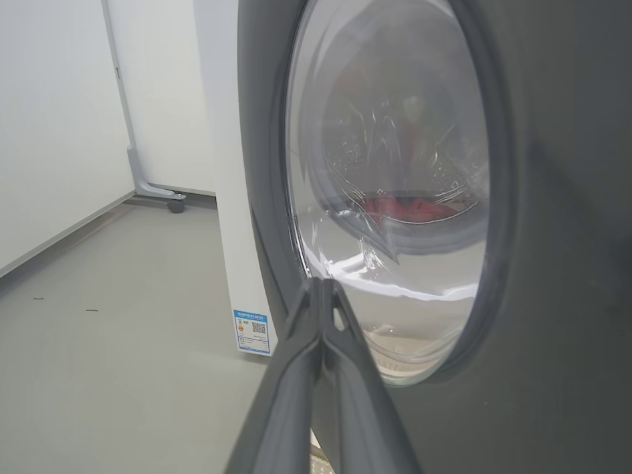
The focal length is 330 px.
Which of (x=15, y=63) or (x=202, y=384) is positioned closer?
(x=202, y=384)

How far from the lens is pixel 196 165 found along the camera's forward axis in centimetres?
116.5

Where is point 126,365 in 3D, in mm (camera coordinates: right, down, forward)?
(-312, 212, 525)

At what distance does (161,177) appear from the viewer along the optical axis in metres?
1.223

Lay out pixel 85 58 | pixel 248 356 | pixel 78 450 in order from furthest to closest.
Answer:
1. pixel 85 58
2. pixel 248 356
3. pixel 78 450

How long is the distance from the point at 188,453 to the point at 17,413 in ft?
0.818

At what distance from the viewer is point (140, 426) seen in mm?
453

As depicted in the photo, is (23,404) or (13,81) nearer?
(23,404)

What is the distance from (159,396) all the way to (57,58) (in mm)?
949

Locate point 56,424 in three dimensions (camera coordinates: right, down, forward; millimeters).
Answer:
(-362, 261, 430)

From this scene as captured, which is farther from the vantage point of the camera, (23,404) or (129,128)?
(129,128)

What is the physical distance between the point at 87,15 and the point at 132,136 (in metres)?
0.368

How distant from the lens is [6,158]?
773 millimetres

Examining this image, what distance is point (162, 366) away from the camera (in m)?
0.535

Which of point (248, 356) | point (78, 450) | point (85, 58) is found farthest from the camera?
point (85, 58)

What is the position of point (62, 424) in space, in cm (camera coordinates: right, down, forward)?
(-35.4, 26.3, 43.2)

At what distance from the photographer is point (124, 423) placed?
1.482ft

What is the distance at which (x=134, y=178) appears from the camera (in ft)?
4.023

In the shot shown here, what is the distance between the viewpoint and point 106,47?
41.01 inches

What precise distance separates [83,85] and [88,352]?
84.4 cm

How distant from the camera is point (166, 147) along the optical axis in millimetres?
1165

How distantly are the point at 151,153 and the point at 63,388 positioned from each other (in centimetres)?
91.9

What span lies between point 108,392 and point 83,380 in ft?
0.155
